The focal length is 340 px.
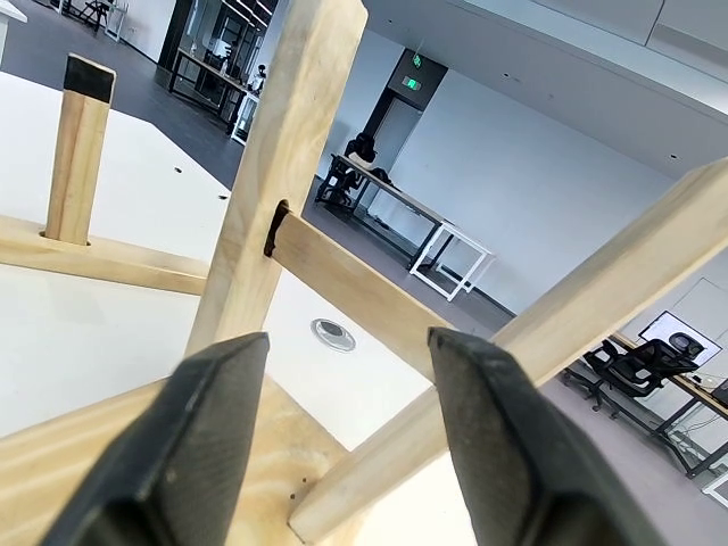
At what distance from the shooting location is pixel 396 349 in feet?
0.497

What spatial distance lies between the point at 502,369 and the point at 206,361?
0.061 metres

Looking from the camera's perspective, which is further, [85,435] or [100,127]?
[100,127]

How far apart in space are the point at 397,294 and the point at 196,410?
101 mm

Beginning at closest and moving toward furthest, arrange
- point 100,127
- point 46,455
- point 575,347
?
1. point 575,347
2. point 46,455
3. point 100,127

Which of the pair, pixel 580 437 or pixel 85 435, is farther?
pixel 85 435

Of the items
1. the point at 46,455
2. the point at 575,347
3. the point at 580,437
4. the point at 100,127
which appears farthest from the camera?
the point at 100,127

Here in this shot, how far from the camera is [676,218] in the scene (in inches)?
3.83

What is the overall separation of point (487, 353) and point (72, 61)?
11.62 inches

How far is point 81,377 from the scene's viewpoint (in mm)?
196

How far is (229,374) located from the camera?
0.074 metres

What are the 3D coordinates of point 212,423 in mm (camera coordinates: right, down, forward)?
(-28, 24, 66)

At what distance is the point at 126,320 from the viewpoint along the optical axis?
0.821ft

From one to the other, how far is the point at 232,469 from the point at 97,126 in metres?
0.269

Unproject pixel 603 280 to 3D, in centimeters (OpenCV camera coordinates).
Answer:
(7.3, -0.5, 10.5)

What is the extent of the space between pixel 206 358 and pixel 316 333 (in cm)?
29.1

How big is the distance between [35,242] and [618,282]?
33.7 centimetres

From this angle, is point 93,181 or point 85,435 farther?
point 93,181

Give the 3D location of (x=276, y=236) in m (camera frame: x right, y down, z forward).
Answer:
(-0.042, -0.030, 0.169)

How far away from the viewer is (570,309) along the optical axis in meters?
0.109

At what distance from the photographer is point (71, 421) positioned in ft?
0.558

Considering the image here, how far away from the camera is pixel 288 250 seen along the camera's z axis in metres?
0.168

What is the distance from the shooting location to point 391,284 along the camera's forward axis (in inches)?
5.93
